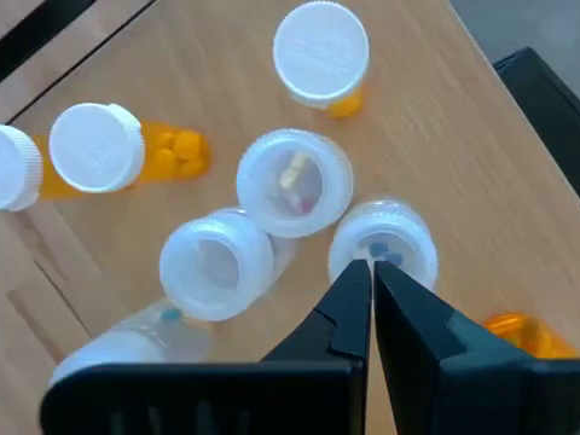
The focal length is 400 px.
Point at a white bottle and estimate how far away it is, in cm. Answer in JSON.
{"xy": [224, 264], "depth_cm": 12.6}
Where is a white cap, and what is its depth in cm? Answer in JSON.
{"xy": [320, 41], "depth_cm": 11.1}
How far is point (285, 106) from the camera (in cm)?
17.4
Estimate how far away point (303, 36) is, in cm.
11.1
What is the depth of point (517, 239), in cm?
17.2
